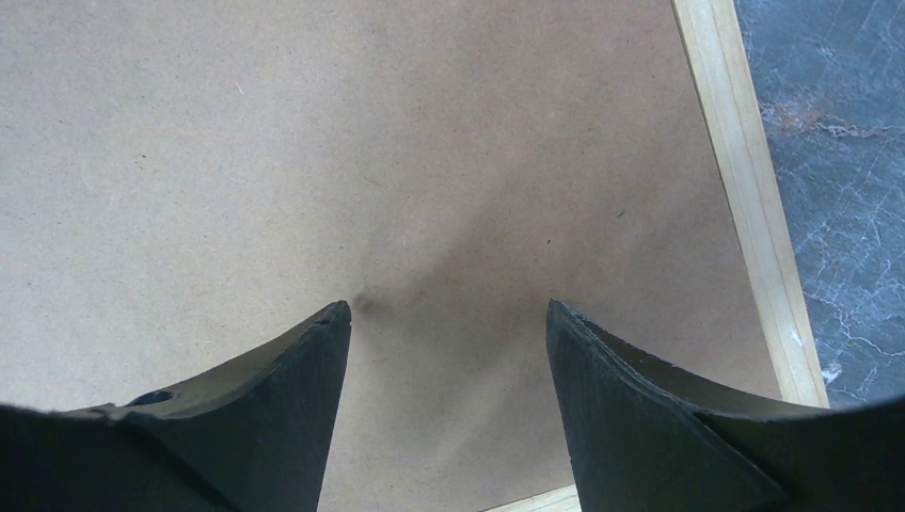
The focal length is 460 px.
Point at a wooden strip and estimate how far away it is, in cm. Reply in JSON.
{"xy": [708, 21], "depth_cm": 14.2}
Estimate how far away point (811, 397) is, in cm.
17.0
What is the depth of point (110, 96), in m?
0.149
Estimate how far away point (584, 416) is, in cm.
10.7
